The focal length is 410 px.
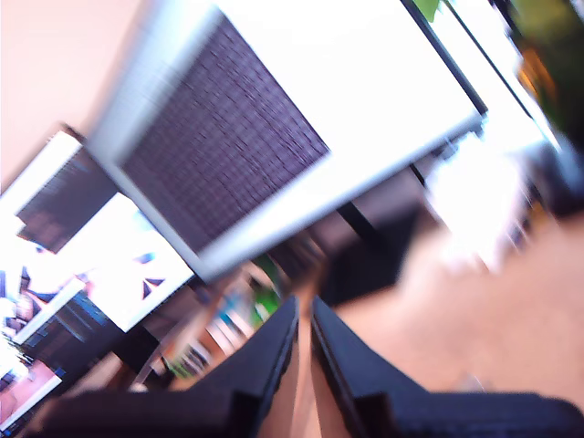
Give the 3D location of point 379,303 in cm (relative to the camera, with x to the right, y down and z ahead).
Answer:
(10.5, 10.8, 53.0)

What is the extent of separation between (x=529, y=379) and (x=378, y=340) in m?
0.186

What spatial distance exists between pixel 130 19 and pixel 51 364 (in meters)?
0.741

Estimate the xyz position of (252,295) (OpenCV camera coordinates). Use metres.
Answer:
(-0.090, 0.153, 0.829)

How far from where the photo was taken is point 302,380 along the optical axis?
52.4cm

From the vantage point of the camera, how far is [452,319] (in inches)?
16.12

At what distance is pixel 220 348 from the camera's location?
80.2 centimetres

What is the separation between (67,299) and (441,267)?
0.742 meters

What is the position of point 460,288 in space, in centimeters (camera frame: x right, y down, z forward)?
(17.1, 7.3, 43.7)

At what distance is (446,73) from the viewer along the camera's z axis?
38.6 centimetres

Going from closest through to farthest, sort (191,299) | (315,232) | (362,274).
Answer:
(362,274) → (315,232) → (191,299)

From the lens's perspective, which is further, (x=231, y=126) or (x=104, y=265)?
(x=104, y=265)

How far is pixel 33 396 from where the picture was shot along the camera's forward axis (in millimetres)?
933

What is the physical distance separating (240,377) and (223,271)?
653mm

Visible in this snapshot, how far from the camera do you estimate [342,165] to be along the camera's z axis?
49.0 centimetres

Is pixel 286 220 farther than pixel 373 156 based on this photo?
Yes

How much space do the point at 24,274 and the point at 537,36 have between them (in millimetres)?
927

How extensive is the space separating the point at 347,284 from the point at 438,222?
0.527 ft

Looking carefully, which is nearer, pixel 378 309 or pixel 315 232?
pixel 378 309

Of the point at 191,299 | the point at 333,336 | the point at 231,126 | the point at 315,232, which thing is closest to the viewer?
the point at 333,336

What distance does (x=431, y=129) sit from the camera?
419 millimetres

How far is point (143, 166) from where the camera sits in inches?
26.03

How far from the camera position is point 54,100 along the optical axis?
672mm
